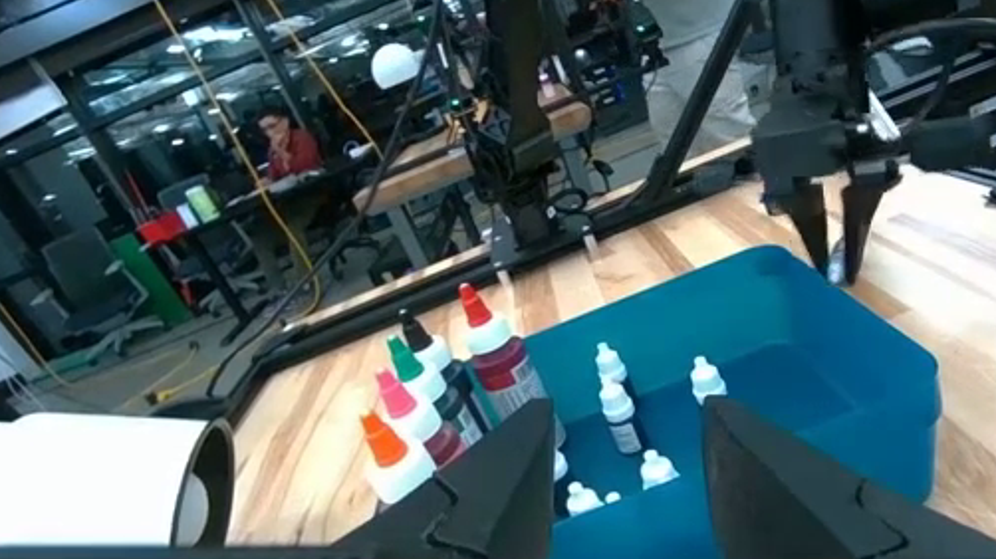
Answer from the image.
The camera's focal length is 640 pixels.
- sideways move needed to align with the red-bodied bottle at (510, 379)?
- Left by 4.9 cm.
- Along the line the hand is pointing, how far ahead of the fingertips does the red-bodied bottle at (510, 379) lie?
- 25.5 cm.
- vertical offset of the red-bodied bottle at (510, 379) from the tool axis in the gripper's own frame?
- Down by 11.2 cm.
